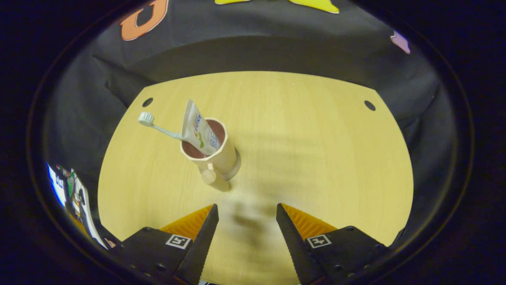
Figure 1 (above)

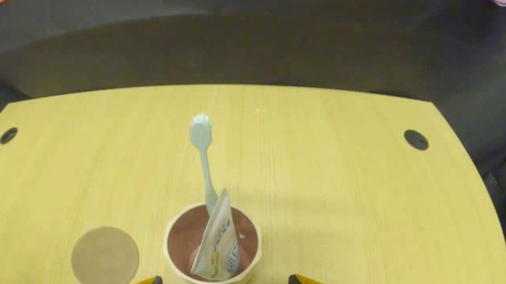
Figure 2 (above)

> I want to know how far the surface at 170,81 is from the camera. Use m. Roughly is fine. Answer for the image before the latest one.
0.44 m
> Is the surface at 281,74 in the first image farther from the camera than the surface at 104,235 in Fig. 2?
yes
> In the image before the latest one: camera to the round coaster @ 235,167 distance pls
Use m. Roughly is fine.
0.25 m
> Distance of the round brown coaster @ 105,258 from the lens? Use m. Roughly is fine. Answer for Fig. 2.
0.23 m
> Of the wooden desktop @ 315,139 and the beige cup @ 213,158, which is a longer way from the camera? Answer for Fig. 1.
the wooden desktop
